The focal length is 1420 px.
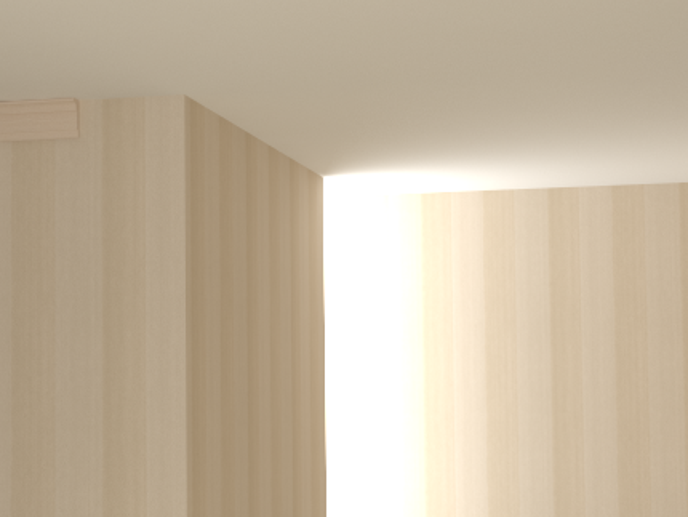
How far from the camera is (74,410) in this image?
183 inches

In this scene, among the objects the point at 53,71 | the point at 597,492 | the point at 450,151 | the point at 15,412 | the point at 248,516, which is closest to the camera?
the point at 53,71

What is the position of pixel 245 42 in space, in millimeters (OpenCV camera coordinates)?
(-270, -596, 3958)

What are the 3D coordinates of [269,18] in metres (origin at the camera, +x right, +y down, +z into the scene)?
(-0.19, -0.62, 3.71)

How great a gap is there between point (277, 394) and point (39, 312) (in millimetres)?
1231

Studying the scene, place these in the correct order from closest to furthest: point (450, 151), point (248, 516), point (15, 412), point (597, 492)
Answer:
point (15, 412) → point (248, 516) → point (450, 151) → point (597, 492)

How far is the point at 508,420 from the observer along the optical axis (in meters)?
6.83

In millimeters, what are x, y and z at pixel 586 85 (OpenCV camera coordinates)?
(778, -553, 4549)

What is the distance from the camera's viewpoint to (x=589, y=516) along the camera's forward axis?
22.0 feet

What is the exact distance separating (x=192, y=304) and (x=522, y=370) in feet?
8.52

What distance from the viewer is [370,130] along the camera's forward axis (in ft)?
17.4

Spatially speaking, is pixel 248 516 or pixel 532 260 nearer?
pixel 248 516

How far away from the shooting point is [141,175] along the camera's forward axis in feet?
15.3

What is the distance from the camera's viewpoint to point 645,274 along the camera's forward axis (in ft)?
22.1

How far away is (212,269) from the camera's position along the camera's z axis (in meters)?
4.86

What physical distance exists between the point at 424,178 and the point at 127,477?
2.48 metres

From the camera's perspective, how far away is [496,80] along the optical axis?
4471mm

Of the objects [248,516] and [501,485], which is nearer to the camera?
[248,516]

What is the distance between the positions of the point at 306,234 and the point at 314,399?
0.72 m

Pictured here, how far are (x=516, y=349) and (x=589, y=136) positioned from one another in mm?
1646

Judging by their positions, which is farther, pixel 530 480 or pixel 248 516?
pixel 530 480

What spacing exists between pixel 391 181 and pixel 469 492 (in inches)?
61.2

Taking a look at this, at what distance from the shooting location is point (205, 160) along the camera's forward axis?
4833 mm
